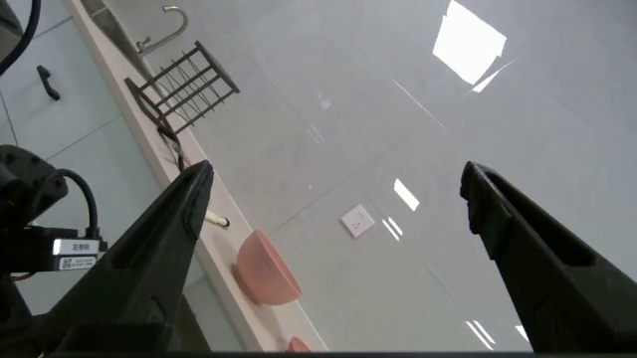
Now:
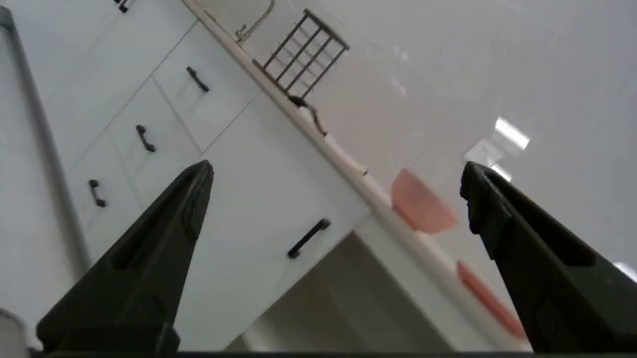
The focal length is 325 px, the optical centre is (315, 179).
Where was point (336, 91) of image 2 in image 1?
[233, 127]
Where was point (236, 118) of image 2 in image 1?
[82, 138]
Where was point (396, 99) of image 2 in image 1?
[290, 148]
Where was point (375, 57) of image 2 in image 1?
[278, 102]
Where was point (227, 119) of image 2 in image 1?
[71, 137]
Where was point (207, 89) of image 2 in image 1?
[57, 98]
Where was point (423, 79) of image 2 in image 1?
[318, 133]
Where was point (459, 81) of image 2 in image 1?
[349, 142]
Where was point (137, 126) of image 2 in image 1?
out of view
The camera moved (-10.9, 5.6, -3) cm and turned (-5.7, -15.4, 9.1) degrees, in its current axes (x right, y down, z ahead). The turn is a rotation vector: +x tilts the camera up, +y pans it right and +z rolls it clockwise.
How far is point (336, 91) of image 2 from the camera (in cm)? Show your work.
Same point in image 1: (233, 127)
Lens distortion: small
Corrected for the turn = (233, 127) rotated by (5.7, 15.4, -9.1) degrees = (311, 102)
Shift in x = 311 - 336 = -25 px
Pixels from centre = 311 - 315 = -4 px
Depth = (focal length * move right - pixels from centre * move ahead) / shift = (325 * (-10.9) - (-4) * (-3)) / (-25) = (-3542.5 - 12) / (-25) = -3554.5 / (-25) = 142.2 cm
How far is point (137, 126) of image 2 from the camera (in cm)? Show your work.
Same point in image 1: out of view, so can't triangulate
Depth: about 98.7 cm
